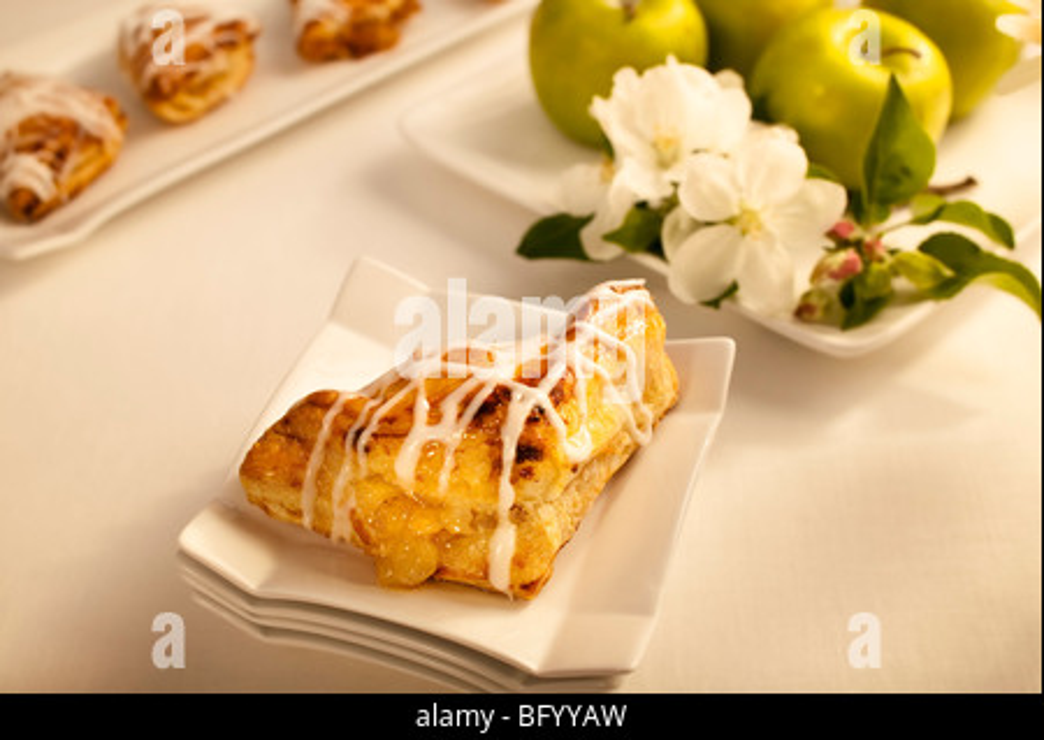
**What's the overall length of the baked pastry at (472, 446), in centimetres? Tell me briefly.**
Maybe 13.2 cm.

**Does the white plate at (465, 613) have a width larger than 30 cm?**
No.

**What's the baked pastry at (472, 446)'s width, in centimetres? Tell me briefly.**
My estimate is 8.1 cm.

